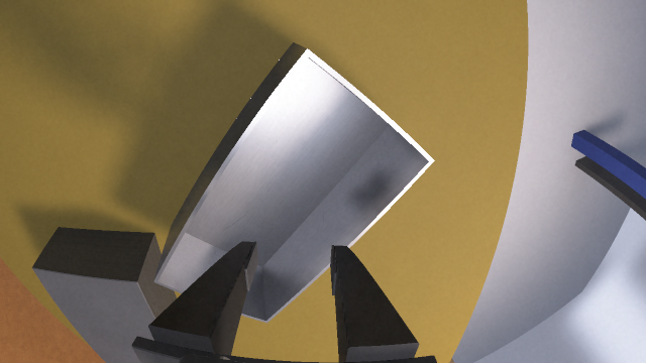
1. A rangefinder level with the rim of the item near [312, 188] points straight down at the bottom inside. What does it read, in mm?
69 millimetres
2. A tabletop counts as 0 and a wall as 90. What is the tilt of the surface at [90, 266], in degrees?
90 degrees
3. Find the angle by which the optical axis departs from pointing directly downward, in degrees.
33 degrees
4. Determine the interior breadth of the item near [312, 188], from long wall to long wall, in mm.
103 millimetres
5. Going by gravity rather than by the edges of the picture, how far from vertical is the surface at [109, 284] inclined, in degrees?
88 degrees
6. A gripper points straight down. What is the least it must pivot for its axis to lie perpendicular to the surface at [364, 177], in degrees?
90 degrees
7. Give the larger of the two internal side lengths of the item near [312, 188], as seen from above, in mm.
194 millimetres
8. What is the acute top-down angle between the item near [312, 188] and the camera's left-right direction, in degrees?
50 degrees
